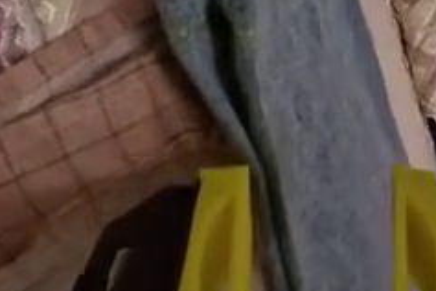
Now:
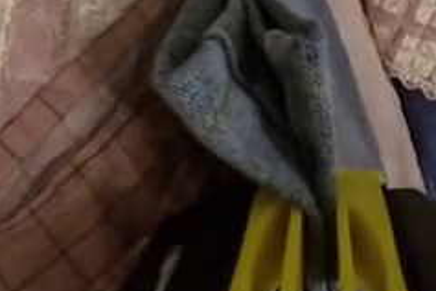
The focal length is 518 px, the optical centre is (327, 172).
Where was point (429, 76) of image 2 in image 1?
out of view
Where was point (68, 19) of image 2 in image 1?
out of view
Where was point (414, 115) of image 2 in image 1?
out of view
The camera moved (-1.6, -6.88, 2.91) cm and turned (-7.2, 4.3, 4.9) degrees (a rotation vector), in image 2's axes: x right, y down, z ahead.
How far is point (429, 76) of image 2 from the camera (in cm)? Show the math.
Same point in image 1: out of view, so can't triangulate
Depth by eye ≈ 96.3 cm
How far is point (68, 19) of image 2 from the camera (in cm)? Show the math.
Same point in image 1: out of view, so can't triangulate
Depth by eye ≈ 20.2 cm
